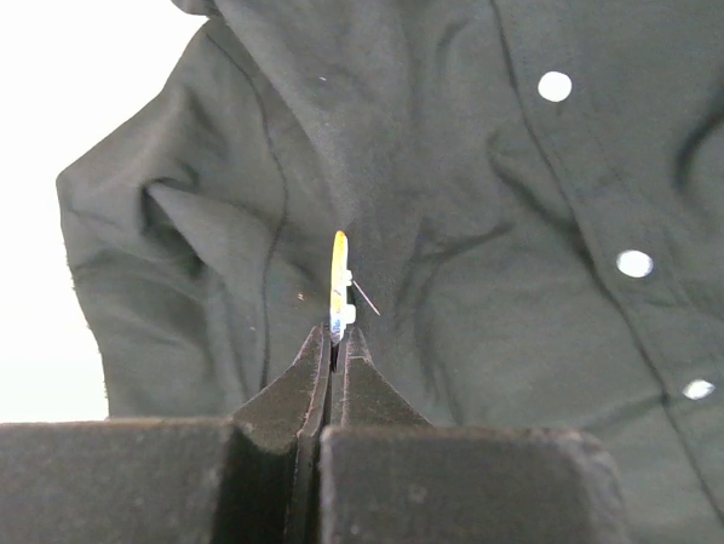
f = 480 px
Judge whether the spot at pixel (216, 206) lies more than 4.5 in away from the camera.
Yep.
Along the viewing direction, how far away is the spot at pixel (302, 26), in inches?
8.1 in.
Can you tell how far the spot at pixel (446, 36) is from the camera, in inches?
8.2 in.
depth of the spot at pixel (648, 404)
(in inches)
9.3 in.
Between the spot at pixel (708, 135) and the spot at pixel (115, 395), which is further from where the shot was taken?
The spot at pixel (115, 395).
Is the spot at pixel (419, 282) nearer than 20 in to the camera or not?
Yep.
